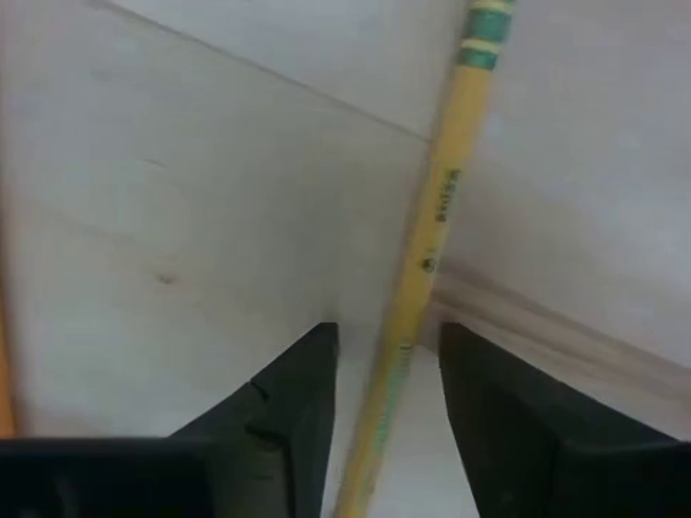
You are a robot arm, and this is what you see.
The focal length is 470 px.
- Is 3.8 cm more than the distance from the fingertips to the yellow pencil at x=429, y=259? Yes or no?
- Yes
